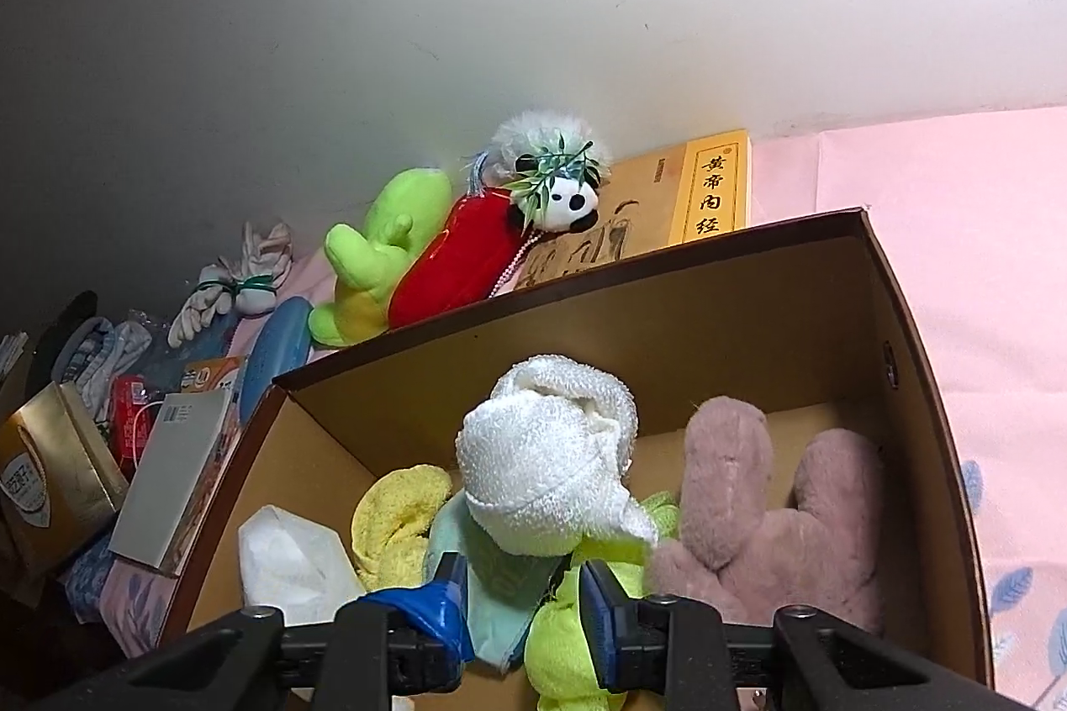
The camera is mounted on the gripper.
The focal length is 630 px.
### Can you estimate how wide the white terry towel at (545, 451) actually is?
Roughly 7.7cm.

### the depth at the brown cardboard box at (792, 318)?
Roughly 26.1cm.

### Depth check: which is nearer the camera, the yellow towel at (391, 520) or the white terry towel at (545, 451)?
The white terry towel.

